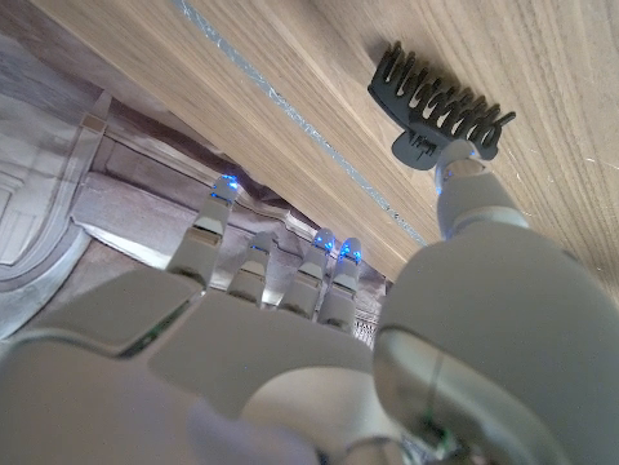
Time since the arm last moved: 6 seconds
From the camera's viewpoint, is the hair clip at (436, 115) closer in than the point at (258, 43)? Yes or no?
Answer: Yes.
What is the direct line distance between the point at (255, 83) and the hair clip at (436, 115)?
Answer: 8.1 in.
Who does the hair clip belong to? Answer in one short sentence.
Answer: I can't tell who owns it from the photo.
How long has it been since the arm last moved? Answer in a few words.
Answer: 6 seconds
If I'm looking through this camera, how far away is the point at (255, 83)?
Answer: 13.0 in.
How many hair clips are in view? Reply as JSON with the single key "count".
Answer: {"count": 1}
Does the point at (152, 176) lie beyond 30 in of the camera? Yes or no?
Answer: No.
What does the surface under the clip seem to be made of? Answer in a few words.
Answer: Wood, or a wood-look material.
